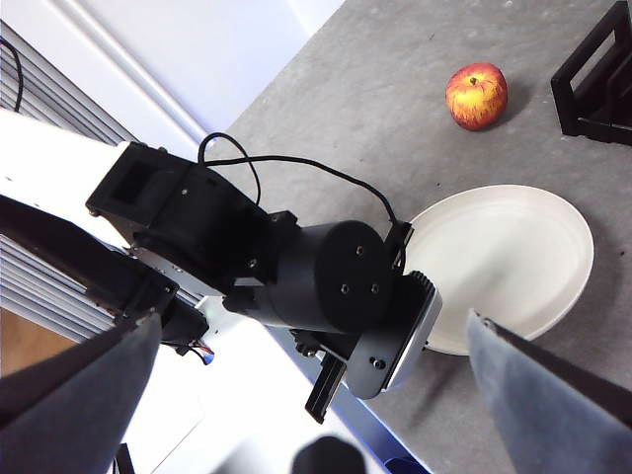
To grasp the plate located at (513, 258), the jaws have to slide right.
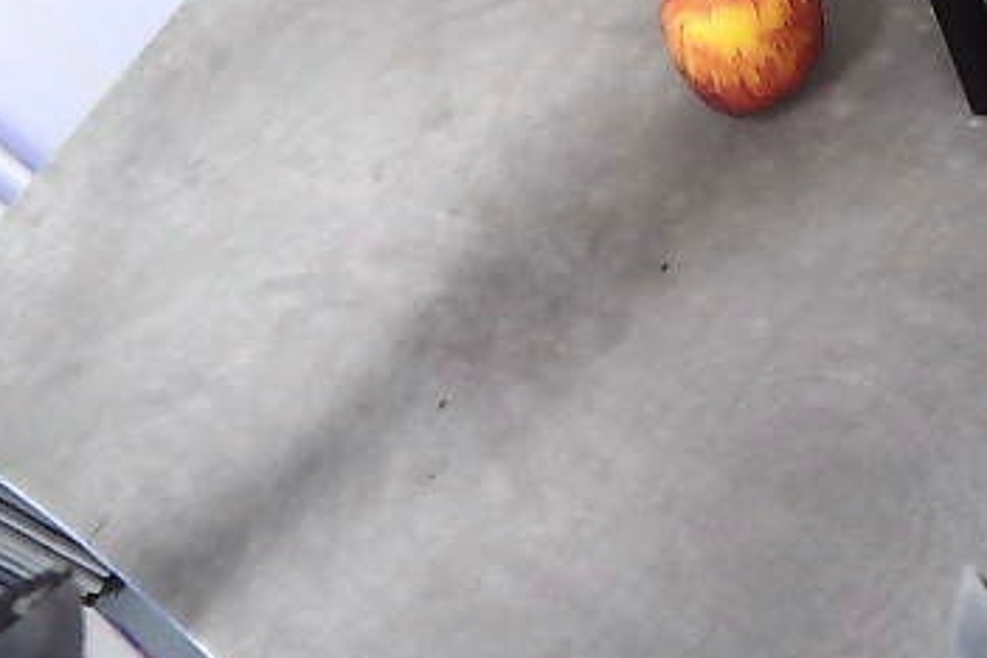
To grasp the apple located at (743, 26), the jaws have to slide right.
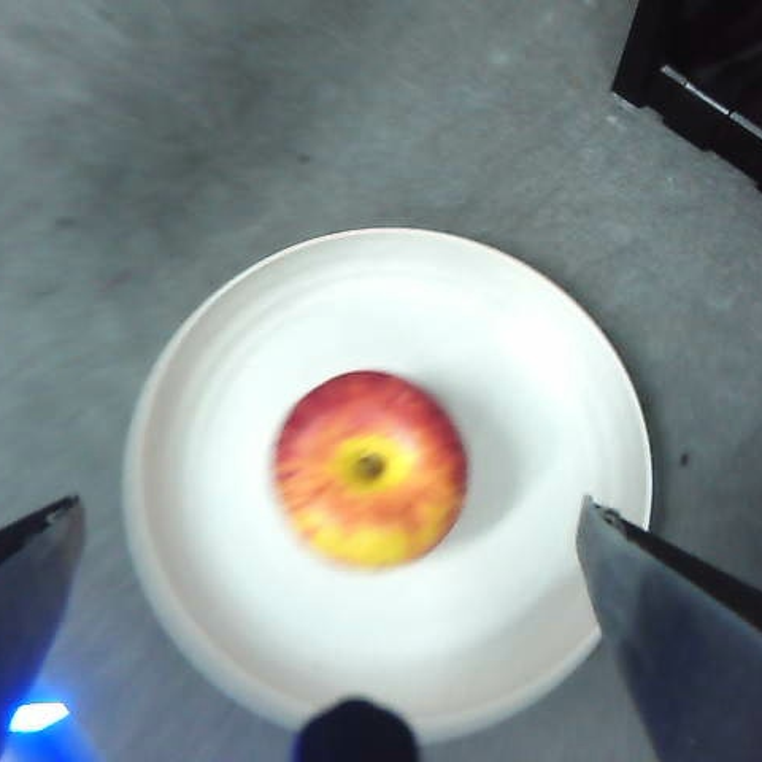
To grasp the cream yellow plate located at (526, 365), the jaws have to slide right.
